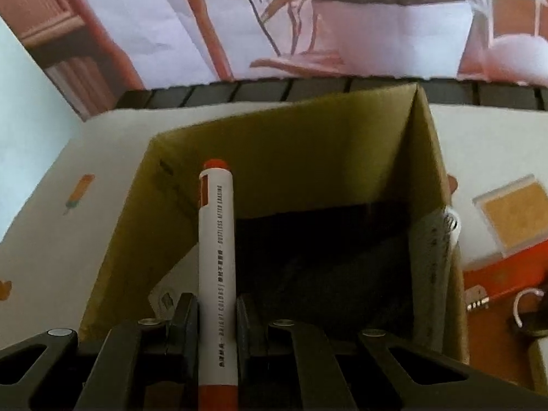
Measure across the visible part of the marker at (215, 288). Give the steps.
Physical size ≈ 1.2 cm
Edge pixels: (198, 288), (236, 288)
Size in pixels = 236 − 198 = 38 px
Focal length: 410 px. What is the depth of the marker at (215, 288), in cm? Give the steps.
Distance from the camera = focal length × physical size / size in pixels = 410 × 1.2 / 38 = 12.9 cm
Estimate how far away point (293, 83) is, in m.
0.39
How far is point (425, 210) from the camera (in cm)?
16.9
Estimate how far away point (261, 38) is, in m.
0.39
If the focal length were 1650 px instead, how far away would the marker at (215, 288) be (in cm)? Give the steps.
Distance from the camera = focal length × physical size / size in pixels = 1650 × 1.2 / 38 = 52.1 cm
